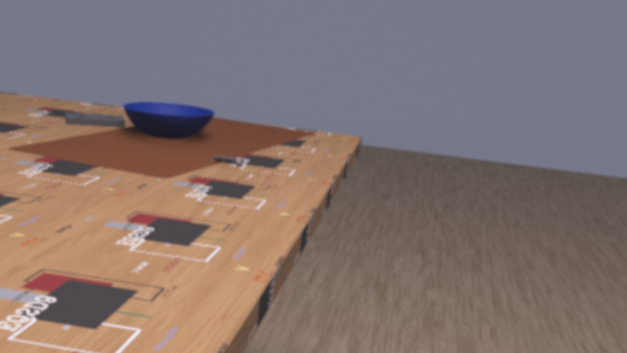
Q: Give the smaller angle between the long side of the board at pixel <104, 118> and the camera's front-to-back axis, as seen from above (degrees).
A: 71
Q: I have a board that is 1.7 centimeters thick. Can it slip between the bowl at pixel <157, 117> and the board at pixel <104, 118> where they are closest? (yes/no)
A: yes
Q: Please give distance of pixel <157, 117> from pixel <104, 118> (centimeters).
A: 14.4
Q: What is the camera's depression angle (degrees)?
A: 11
